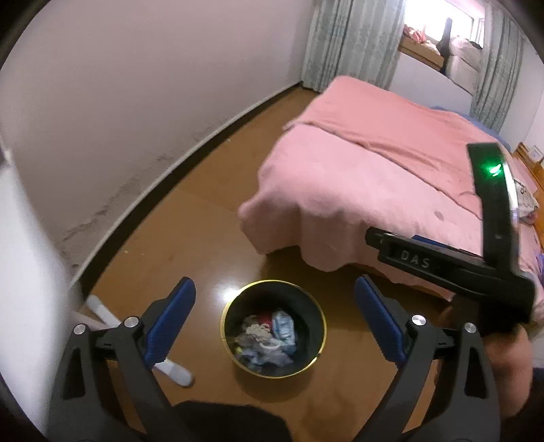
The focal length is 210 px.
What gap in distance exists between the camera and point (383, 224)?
379mm

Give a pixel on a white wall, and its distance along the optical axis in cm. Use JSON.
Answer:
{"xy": [136, 102], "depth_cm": 54.3}

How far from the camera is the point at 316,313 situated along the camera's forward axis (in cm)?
42.1

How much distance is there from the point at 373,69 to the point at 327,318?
8.371 ft

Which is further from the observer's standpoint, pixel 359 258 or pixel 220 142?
pixel 220 142

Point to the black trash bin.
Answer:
(227, 326)

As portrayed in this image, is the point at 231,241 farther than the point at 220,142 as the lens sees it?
No

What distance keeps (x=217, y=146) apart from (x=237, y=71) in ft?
1.65

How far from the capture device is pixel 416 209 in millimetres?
451

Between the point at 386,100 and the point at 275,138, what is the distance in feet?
2.89

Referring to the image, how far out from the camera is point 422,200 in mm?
504

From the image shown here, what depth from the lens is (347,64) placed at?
1835 mm

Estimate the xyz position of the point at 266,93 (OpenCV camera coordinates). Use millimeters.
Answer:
(-58, -1089, 1556)

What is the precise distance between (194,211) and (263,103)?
1213 millimetres

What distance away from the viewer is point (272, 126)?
1488 millimetres

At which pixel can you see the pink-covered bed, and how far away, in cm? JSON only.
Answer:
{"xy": [374, 177], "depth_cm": 51.2}

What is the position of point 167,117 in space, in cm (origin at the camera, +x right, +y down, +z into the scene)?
(-45.0, -43.8, 72.9)

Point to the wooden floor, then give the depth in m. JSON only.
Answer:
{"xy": [204, 238], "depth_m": 0.809}

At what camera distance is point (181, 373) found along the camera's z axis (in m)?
0.47

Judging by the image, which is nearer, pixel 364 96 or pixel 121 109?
pixel 121 109

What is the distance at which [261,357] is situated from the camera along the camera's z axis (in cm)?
50.7
